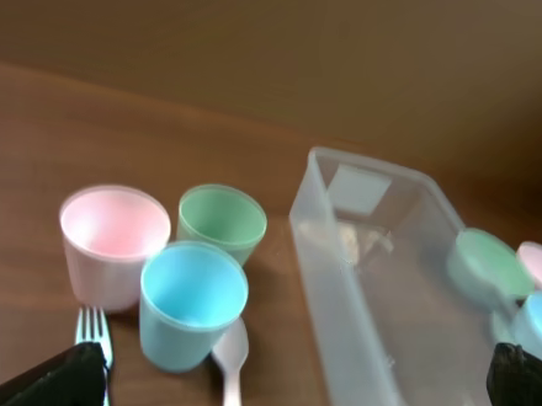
**Forward distance along the gripper's pointing direction, fingertips to the pale mint plastic fork in inches?**
7.1 inches

**Forward distance along the gripper's pointing direction, fingertips to the container at (403, 331) in inches?**
10.9 inches

**Compute the lateral displacement of the pale mint plastic fork from the center of the fingertips. (Unit: inches)**
Left 6.5 inches

